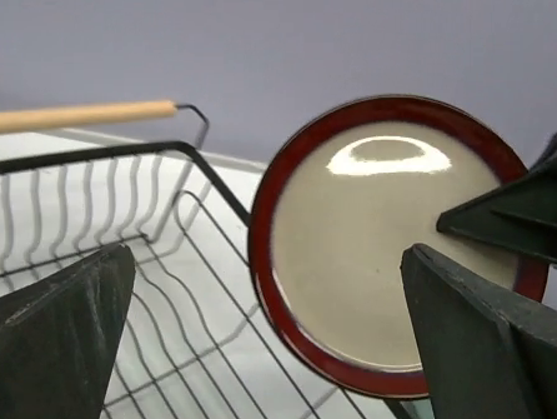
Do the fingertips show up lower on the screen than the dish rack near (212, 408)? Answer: No.
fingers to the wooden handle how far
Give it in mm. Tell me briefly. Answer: Around 333 mm to the wooden handle.
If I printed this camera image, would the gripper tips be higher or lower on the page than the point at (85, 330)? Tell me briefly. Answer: In the camera image, the gripper tips appear higher than the point at (85, 330).
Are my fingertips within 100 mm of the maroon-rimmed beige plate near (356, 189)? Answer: no
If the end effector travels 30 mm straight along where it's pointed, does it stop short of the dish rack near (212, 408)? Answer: yes
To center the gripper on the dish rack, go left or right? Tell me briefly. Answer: It's left for the dish rack.
